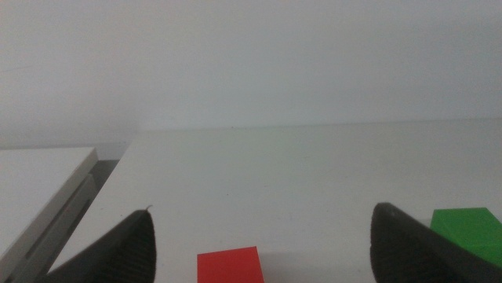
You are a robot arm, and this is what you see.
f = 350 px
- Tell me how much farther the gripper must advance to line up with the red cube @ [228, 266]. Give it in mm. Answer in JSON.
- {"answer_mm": 123}
